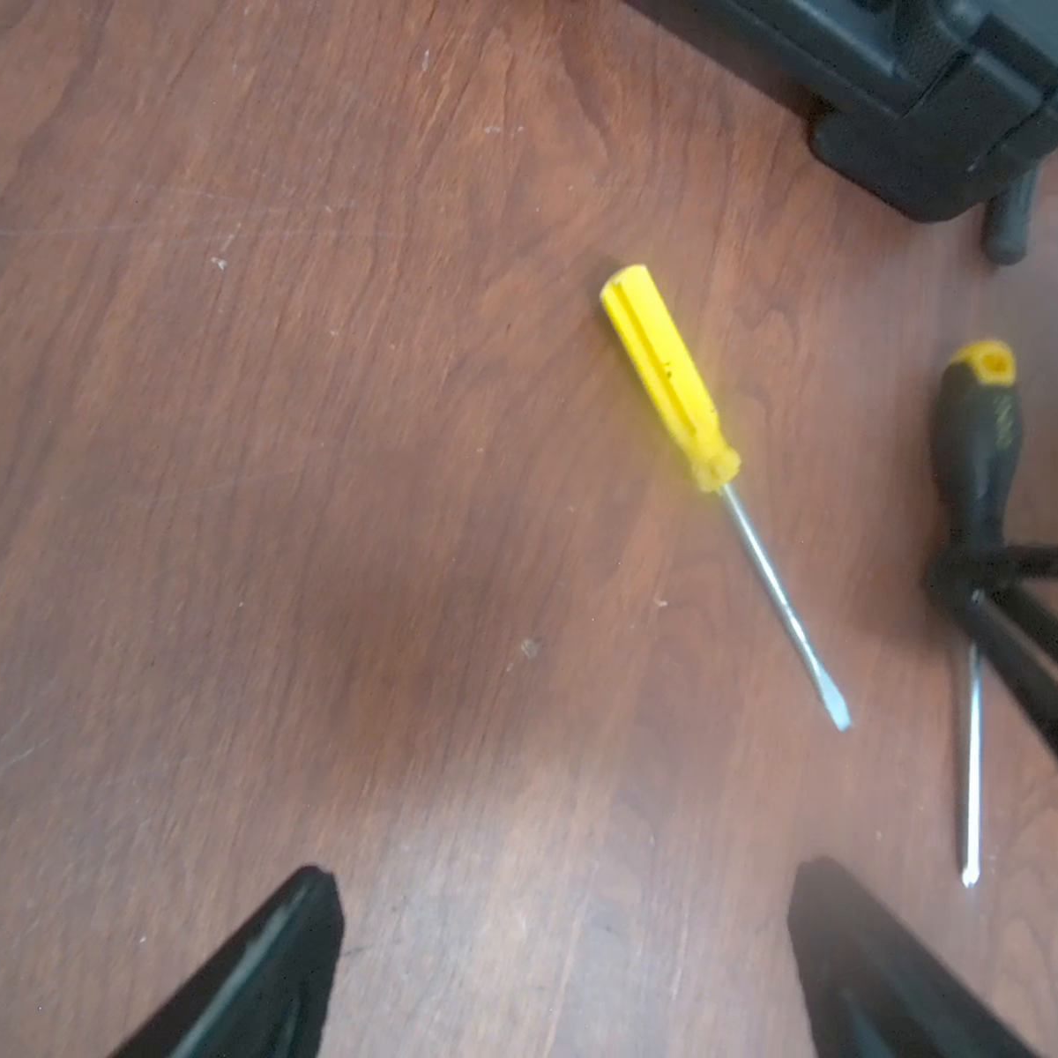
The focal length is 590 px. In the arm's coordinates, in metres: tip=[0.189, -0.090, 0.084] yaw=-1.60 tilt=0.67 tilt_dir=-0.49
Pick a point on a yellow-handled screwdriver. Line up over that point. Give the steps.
Yellow-handled screwdriver: at (673, 383)
Where the gripper would land: (481, 763)
Offset right in the picture ≈ 0.055 m
Offset up in the picture ≈ 0.106 m
Picture right, in the arm's axes = (cos(yaw), sin(yaw)) = (cos(-1.60), sin(-1.60)) = (-0.029, -1.000)
Picture up, in the arm's axes = (-sin(yaw), cos(yaw)) = (1.000, -0.029)
Move = offset right · picture right + offset up · picture up = 0.055 · (-0.029, -1.000) + 0.106 · (1.000, -0.029) = (0.104, -0.058) m
Goal = tip + move = (0.189, -0.090) + (0.104, -0.058) = (0.293, -0.148) m
Length of the move = √(0.104² + (-0.058)²) = 0.119 m
Already lined up (within 0.02 m)? 0.119 ≥ 0.02, so no
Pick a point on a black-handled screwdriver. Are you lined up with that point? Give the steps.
Black-handled screwdriver: at (975, 458)
Where the gripper would land: (481, 763)
Offset right in the picture ≈ 0.178 m
Offset up in the picture ≈ 0.093 m
Picture right, in the arm's axes = (cos(yaw), sin(yaw)) = (cos(-1.60), sin(-1.60)) = (-0.029, -1.000)
Picture up, in the arm's axes = (-sin(yaw), cos(yaw)) = (1.000, -0.029)
Move = offset right · picture right + offset up · picture up = 0.178 · (-0.029, -1.000) + 0.093 · (1.000, -0.029) = (0.088, -0.181) m
Goal = tip + move = (0.189, -0.090) + (0.088, -0.181) = (0.277, -0.271) m
Length of the move = √(0.088² + (-0.181)²) = 0.201 m
Lined up (within 0.02 m)? 0.201 ≥ 0.02, so no
